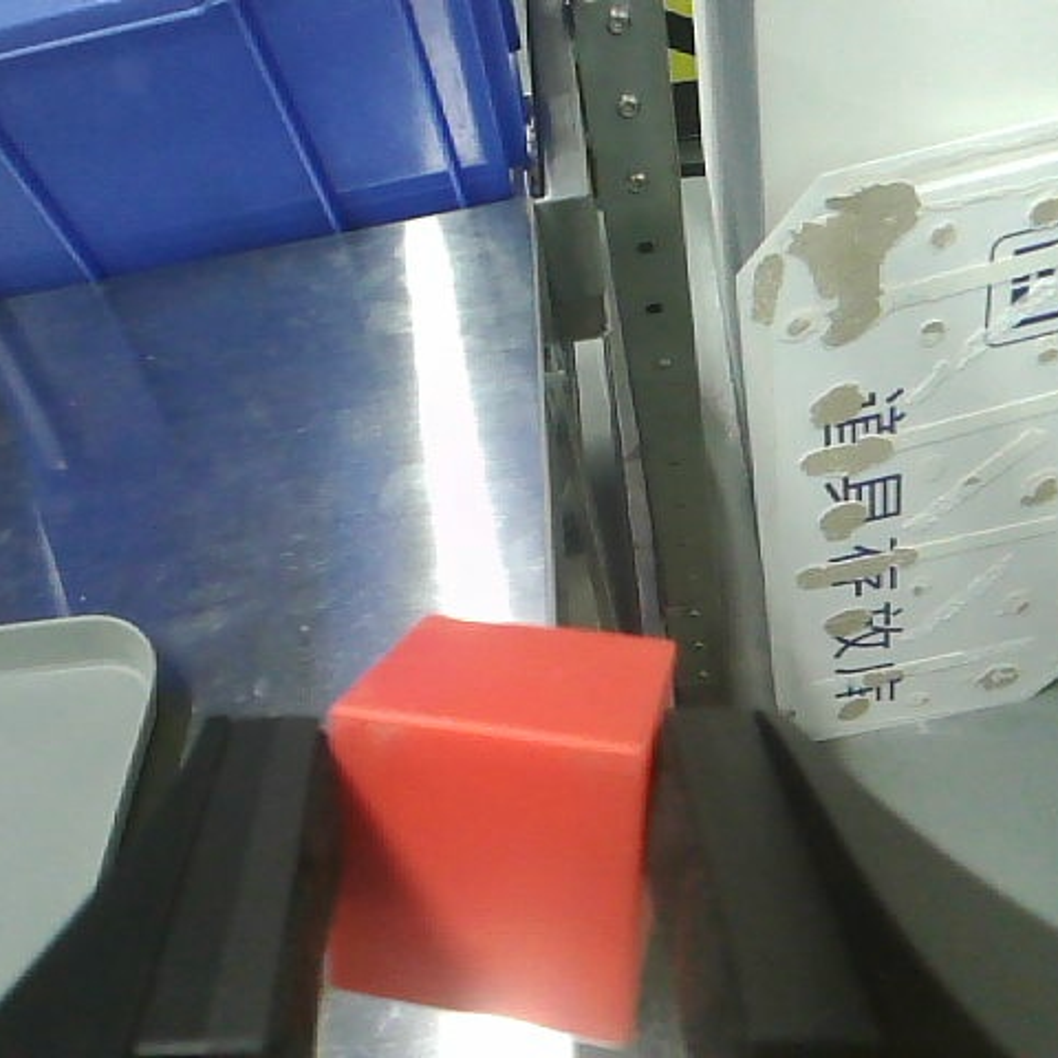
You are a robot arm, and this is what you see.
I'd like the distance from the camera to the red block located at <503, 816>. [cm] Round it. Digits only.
11

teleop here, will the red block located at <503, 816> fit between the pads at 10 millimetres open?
No

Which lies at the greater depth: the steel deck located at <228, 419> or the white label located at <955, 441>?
white label

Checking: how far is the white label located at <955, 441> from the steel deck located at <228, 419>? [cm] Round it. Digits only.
65

